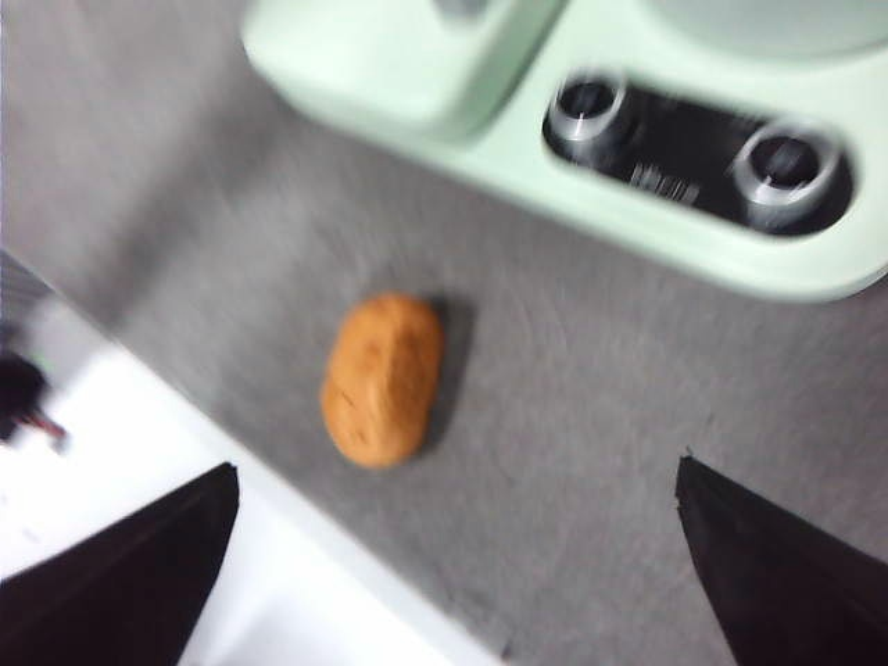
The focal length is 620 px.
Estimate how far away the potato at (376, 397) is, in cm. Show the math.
Real size: about 9.1 cm
Edge pixels: (361, 464), (401, 294)
Apparent size = sqrt((401 - 361)^2 + (464 - 294)^2) = 175 px
Depth = focal length * real size / apparent size = 620 * 9.1 / 175 = 32.2 cm
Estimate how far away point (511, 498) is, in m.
0.32
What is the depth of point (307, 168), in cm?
43.3
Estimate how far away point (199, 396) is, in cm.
42.0
